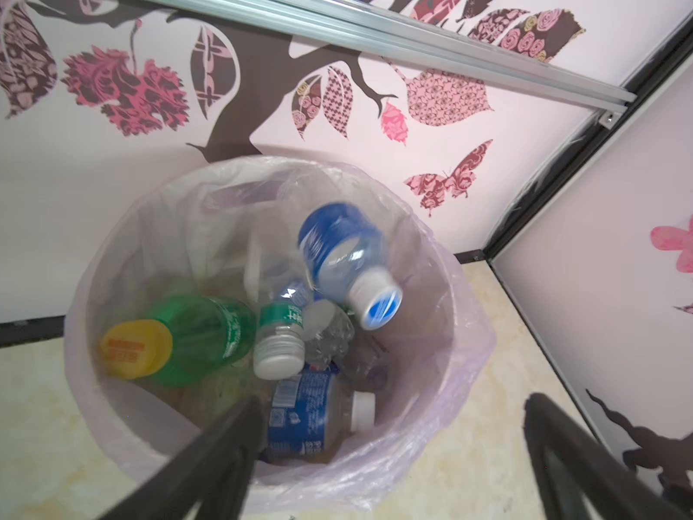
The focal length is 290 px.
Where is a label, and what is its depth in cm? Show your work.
Position in the image: (296, 423)
Opposite edges: (270, 411), (327, 418)
Size in the image = sqrt((327 - 270)^2 + (418 - 411)^2) = 57 px
Physical size ≈ 4.2 cm
Distance from the camera = focal length * physical size / size in the image = 290 * 4.2 / 57 = 21.4 cm
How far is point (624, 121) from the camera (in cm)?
54.6
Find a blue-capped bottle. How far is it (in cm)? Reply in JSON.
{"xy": [343, 248], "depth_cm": 25.0}
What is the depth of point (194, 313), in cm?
21.8
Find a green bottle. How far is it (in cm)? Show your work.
Position in the image: (195, 333)
Opposite edges: (160, 302), (199, 379)
Size in the image = sqrt((199 - 160)^2 + (379 - 302)^2) = 86 px
Physical size ≈ 5.8 cm
Distance from the camera = focal length * physical size / size in the image = 290 * 5.8 / 86 = 19.6 cm
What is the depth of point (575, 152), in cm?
61.5
